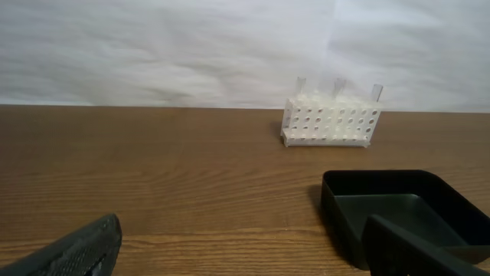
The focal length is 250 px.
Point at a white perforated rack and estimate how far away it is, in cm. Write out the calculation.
Location: (332, 119)
Endpoints: (284, 112), (380, 114)
Apparent span = √((380 - 284)² + (114 - 112)²) = 96 px
Physical span ≈ 18.2 cm
Depth = focal length · physical span / apparent span = 250 · 18.2 / 96 = 47.4 cm
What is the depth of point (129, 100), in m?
0.603
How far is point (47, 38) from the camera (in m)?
0.517
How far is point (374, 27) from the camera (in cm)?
57.4
